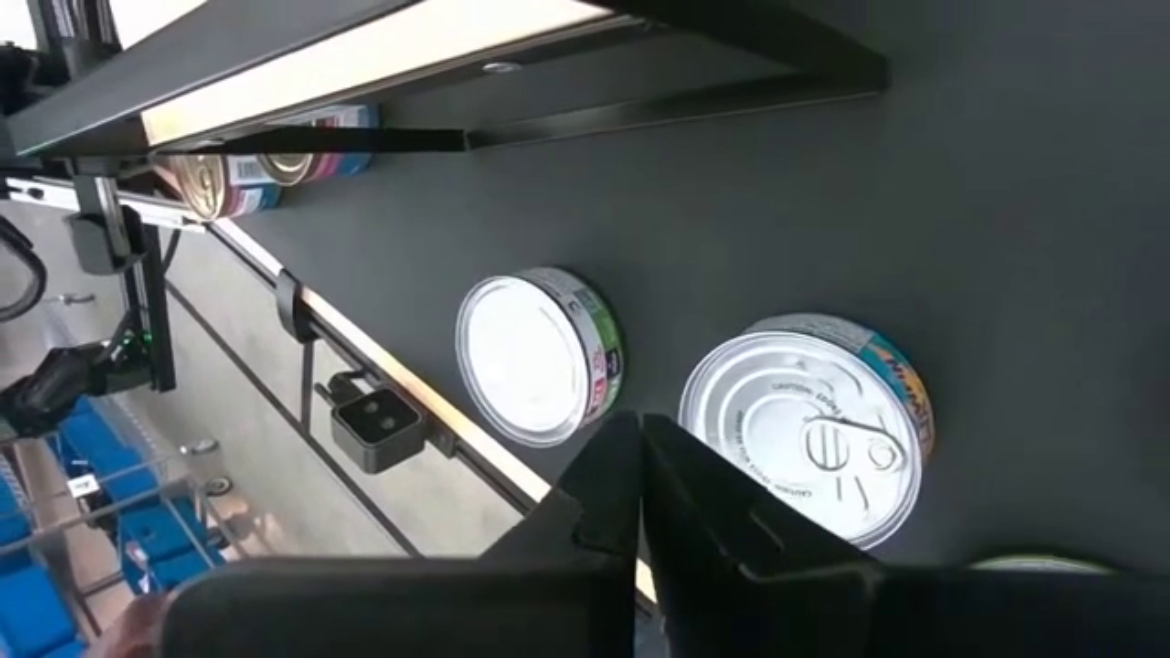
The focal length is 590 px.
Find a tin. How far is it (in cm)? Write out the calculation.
Location: (538, 340)
Edges: (520, 273), (562, 441)
Size in the image = sqrt((562 - 520)^2 + (441 - 273)^2) = 173 px
Actual size: about 8.1 cm
Distance from the camera = focal length * actual size / size in the image = 590 * 8.1 / 173 = 27.6 cm
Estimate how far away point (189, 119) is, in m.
0.173
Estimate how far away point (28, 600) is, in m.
2.498
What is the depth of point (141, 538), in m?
2.884
